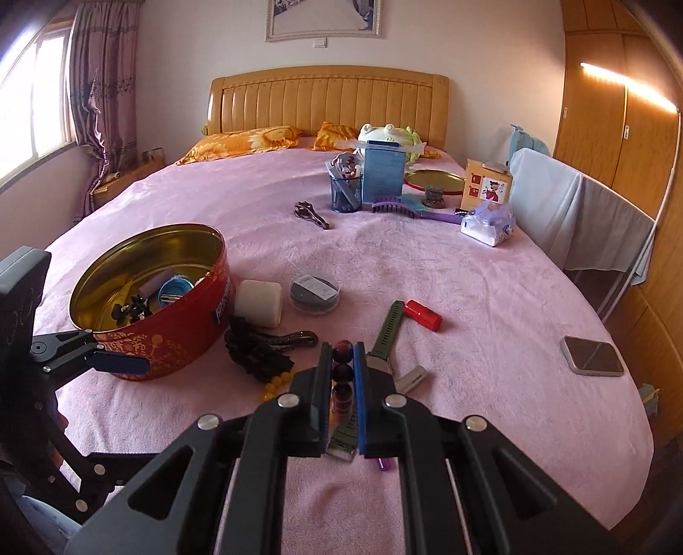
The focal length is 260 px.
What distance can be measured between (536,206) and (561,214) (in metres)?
0.195

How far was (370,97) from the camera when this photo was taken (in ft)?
4.762

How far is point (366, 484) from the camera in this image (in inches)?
6.96

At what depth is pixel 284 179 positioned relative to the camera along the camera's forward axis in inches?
33.02

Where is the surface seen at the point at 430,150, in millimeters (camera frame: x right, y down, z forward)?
(515, -804, 1365)

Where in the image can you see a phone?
(592, 355)

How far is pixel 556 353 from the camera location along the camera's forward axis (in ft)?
0.923

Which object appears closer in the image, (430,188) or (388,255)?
(388,255)

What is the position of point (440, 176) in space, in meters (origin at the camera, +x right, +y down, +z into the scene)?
(0.389, -0.438, 0.946)

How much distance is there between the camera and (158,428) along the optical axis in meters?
0.184

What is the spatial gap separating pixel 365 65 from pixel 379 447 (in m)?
2.047

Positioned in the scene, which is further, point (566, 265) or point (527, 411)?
point (566, 265)

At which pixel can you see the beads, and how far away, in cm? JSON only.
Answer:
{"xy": [342, 372], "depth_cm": 11.3}

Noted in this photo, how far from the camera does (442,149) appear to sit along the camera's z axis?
61.44 inches

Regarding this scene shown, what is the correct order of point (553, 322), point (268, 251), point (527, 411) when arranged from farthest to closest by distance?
point (268, 251) > point (553, 322) > point (527, 411)

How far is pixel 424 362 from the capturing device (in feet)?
0.987

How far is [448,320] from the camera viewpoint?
35.8 cm

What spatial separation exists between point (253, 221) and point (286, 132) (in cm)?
112.3

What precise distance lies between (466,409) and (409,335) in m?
0.129
